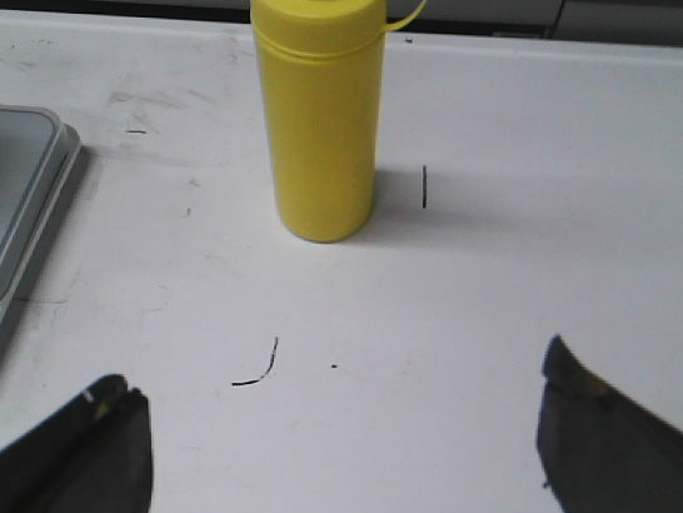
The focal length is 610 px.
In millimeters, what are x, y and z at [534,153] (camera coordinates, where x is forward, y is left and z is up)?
(434, -135, 72)

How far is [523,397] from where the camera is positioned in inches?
13.17

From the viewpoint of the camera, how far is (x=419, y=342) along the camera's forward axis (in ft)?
1.154

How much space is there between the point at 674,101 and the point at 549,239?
17.1cm

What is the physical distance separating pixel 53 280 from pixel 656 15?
481 mm

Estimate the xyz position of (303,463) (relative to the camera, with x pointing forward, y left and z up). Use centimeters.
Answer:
(31.3, 1.9, -10.4)

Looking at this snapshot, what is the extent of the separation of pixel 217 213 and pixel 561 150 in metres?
0.242

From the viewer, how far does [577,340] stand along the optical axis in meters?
0.353

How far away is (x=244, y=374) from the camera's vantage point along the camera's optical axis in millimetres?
339

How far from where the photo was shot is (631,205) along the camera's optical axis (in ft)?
1.340

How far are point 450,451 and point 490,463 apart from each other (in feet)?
0.066

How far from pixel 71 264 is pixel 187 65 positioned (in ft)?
0.631

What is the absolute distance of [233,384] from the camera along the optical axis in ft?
1.100

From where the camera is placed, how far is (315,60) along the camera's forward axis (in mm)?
265

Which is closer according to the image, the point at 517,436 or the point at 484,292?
the point at 517,436

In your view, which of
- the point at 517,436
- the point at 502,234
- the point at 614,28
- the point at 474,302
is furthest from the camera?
the point at 614,28

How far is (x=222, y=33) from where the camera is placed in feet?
1.650

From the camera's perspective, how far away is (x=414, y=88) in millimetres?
470

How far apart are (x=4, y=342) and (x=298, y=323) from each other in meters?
0.165

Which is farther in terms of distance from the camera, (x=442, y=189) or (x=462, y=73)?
(x=462, y=73)

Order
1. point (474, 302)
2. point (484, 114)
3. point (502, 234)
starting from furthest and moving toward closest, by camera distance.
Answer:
point (484, 114)
point (502, 234)
point (474, 302)

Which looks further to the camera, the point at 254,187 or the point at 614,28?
the point at 614,28

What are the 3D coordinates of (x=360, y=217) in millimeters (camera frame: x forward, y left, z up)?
(384, -12, 25)
